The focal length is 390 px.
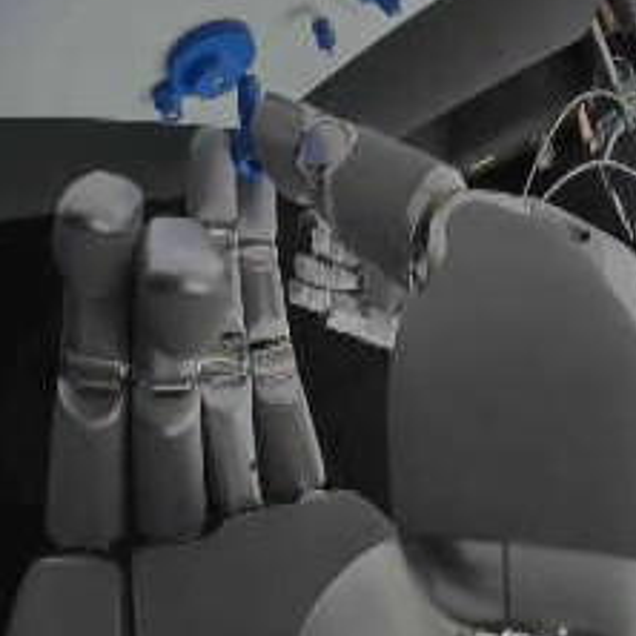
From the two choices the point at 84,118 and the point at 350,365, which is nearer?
the point at 84,118

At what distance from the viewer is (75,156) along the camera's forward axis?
11.04 inches

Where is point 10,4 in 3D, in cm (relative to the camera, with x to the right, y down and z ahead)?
(-14.3, -11.1, 11.8)

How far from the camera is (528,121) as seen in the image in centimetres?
120.7

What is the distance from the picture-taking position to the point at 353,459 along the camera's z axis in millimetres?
1243

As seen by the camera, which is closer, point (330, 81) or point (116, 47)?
point (116, 47)

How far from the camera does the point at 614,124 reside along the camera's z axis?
0.926 metres

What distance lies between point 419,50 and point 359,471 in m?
1.080

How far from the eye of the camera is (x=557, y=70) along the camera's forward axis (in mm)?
1098

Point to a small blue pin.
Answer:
[247, 127]

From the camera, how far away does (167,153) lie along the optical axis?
1.216 feet

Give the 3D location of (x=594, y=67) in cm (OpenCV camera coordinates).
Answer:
(93.4, -65.5, 97.4)

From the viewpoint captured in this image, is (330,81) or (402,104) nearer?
(330,81)

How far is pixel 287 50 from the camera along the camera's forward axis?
28.0 cm

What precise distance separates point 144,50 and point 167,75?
0.125ft

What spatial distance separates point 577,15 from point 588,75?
921 mm

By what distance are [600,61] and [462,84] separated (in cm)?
80.1

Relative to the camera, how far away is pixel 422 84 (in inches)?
19.52
